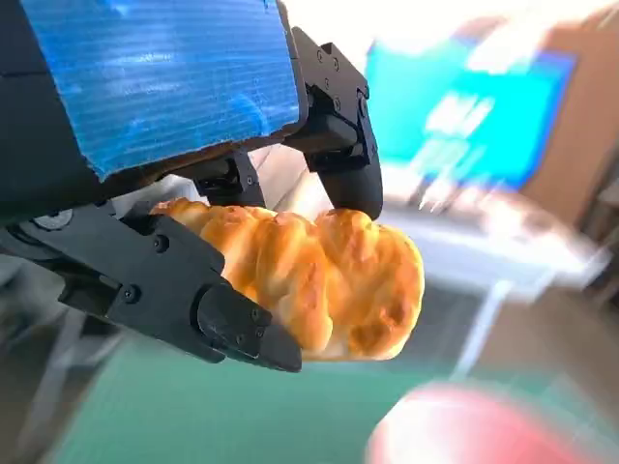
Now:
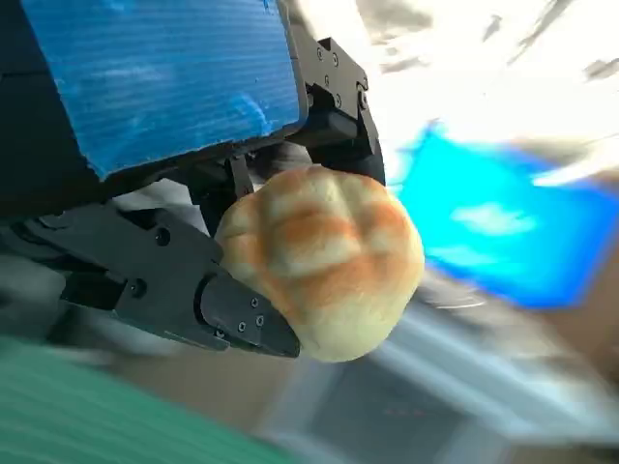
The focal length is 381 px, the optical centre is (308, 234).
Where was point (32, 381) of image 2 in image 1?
[137, 369]
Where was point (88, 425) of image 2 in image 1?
[195, 387]
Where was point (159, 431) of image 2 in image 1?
[245, 375]
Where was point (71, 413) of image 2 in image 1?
[178, 382]
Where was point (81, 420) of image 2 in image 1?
[188, 384]
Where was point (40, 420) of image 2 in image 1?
[160, 393]
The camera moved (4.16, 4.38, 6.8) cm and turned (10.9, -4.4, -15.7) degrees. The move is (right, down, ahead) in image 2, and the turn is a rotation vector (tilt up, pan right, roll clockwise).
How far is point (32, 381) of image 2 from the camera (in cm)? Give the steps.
Same point in image 1: (137, 369)
Lens distortion: small
With the camera's turn undone = (137, 369) rotated by (-10.9, 4.4, 15.7) degrees = (118, 398)
Shift in x = 118 - 32 = 86 px
Pixels from centre = 118 - 308 = -190 px
Depth = (focal length * move right - pixels from centre * move ahead) / shift = (381 * 4.16 - (-190) * 6.8) / 86 = (1584.96 - (-1292)) / 86 = 2876.96 / 86 = 33.5 cm
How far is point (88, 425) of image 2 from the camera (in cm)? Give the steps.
Same point in image 1: (195, 387)
Lens distortion: small
With the camera's turn undone = (195, 387) rotated by (-10.9, 4.4, 15.7) degrees = (168, 437)
Shift in x = 168 - 88 = 80 px
Pixels from centre = 168 - 308 = -140 px
Depth = (focal length * move right - pixels from centre * move ahead) / shift = (381 * 4.16 - (-140) * 6.8) / 80 = (1584.96 - (-952)) / 80 = 2536.96 / 80 = 31.7 cm
